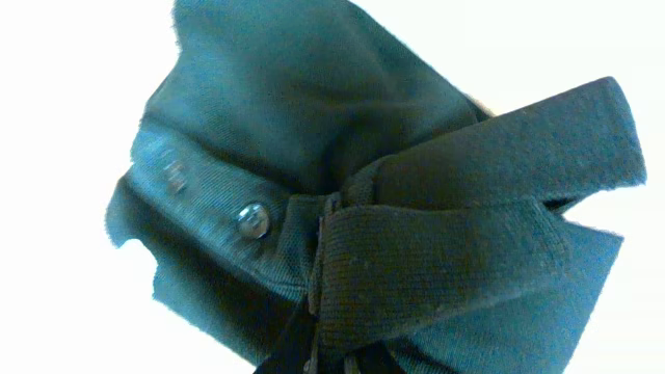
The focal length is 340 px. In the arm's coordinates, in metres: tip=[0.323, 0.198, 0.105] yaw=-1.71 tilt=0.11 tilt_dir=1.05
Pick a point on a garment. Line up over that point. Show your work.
Garment: pixel (366, 149)
Where the gripper would land: (350, 173)
Gap right in the image: about 0.009 m
Gap up in the image: about 0.023 m
Image right, in the arm's axes = (cos(yaw), sin(yaw)) = (cos(-1.71), sin(-1.71)) = (-0.139, -0.990)
Image up, in the arm's axes = (-sin(yaw), cos(yaw)) = (0.990, -0.139)
Move = gap right * image right + gap up * image up = 0.009 * (-0.139, -0.990) + 0.023 * (0.990, -0.139) = (0.022, -0.012) m
Goal = tip + move = (0.323, 0.198) + (0.022, -0.012) = (0.345, 0.186) m
Length of the move = sqrt(0.022^2 + (-0.012)^2) = 0.025 m
Already lined up (within 0.02 m)? 0.025 >= 0.02, so no
